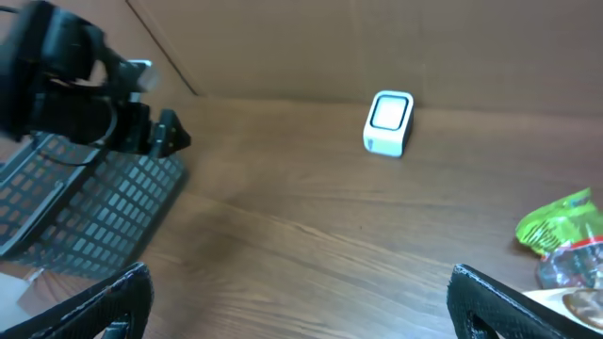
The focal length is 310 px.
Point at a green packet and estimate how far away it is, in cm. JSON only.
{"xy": [563, 222], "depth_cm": 46.2}
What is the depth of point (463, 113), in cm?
69.8
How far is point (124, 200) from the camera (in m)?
0.688
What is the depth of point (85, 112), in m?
0.340
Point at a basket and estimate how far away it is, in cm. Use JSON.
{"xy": [82, 213], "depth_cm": 60.6}
